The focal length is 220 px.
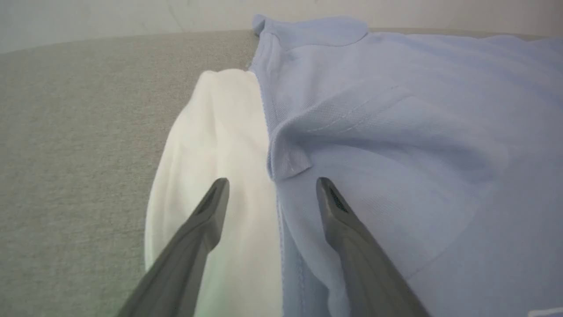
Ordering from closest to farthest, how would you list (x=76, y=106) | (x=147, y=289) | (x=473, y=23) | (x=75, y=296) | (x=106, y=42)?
(x=147, y=289) < (x=75, y=296) < (x=76, y=106) < (x=106, y=42) < (x=473, y=23)

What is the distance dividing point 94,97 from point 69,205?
0.343 feet

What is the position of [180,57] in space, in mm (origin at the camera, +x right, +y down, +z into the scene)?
(-102, -113, 217)

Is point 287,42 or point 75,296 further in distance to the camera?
point 287,42

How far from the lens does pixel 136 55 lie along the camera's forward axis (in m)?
0.220

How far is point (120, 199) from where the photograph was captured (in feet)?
0.396

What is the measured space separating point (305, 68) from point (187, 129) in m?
0.112

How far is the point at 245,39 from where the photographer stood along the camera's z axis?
0.811 feet

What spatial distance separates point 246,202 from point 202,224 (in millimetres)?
41

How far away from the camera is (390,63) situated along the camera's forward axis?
208mm

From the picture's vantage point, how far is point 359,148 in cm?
13.8

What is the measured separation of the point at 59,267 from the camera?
0.100 m

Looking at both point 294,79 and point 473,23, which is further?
point 473,23

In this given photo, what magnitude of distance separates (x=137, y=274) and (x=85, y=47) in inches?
11.04

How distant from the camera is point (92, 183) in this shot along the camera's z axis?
12.6 centimetres

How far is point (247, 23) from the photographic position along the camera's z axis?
417 millimetres

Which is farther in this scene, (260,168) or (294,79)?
(294,79)

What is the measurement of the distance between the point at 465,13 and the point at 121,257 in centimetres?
73.9

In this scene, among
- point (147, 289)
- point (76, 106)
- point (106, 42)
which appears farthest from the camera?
point (106, 42)

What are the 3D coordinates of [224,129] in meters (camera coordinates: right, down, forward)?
(-0.038, -0.026, 0.146)

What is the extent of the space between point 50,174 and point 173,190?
8.5cm

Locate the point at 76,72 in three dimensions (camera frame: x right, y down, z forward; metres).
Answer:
(-0.200, -0.093, 0.200)

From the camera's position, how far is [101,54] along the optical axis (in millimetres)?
223
